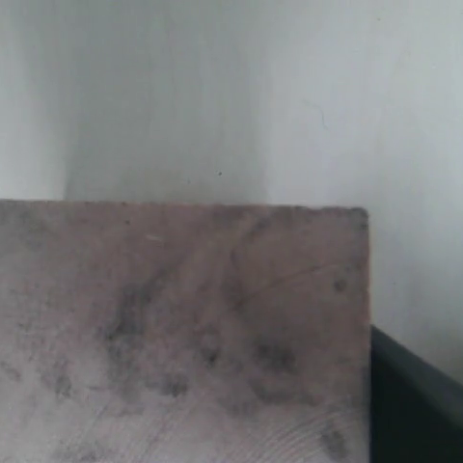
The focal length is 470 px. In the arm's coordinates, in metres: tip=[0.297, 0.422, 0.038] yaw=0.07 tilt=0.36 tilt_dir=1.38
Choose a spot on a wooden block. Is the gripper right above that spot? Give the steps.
Wooden block: at (171, 333)
Where the gripper would land: (146, 296)
Gap right in the picture ≈ -0.004 m
Gap up in the picture ≈ 0.013 m, after correcting for the viewing angle (in raw pixels, the point is below the landing spot)
Picture right, in the arm's axes = (cos(yaw), sin(yaw)) = (cos(0.07), sin(0.07)) = (0.998, 0.070)
Picture up, in the arm's axes = (-sin(yaw), cos(yaw)) = (-0.070, 0.998)
Move = gap right · picture right + gap up · picture up = -0.004 · (0.998, 0.070) + 0.013 · (-0.070, 0.998) = (-0.005, 0.013) m
Target = tip + move = (0.297, 0.422) + (-0.005, 0.013) = (0.292, 0.435) m
Distance to move = √((-0.005)² + 0.013²) = 0.014 m
Lined up (within 0.02 m)? 0.014 < 0.02, so yes
